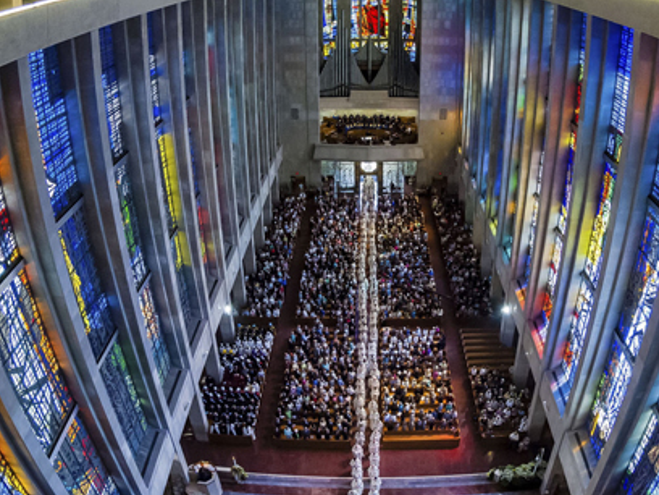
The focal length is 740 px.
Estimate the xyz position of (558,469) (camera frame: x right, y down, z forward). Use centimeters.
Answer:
(530, 512, 1719)

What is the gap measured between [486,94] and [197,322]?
14556 mm

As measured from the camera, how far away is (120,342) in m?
15.3

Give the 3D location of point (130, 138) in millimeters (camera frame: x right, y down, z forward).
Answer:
(-4018, -2224, 15230)

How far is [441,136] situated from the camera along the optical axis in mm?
36022

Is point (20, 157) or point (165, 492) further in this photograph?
point (165, 492)

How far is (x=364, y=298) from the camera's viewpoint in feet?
74.1

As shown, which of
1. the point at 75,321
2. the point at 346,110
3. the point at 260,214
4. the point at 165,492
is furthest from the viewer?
the point at 346,110

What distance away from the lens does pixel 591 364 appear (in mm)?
14972

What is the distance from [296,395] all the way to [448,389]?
422 cm

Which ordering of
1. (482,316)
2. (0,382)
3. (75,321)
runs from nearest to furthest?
(0,382), (75,321), (482,316)

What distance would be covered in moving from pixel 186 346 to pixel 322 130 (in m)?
20.8

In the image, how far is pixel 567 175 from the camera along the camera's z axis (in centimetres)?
1824

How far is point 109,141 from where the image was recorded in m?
13.4

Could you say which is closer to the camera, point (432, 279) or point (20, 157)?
point (20, 157)

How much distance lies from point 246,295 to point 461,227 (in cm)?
1077

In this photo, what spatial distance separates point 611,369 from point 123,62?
1152 centimetres

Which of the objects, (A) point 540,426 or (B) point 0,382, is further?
(A) point 540,426

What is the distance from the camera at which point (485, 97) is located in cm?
2793

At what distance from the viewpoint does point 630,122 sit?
12777mm

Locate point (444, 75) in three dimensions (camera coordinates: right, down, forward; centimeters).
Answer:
(556, -826, 3494)

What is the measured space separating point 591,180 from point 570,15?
413 cm

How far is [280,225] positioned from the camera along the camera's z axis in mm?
32608
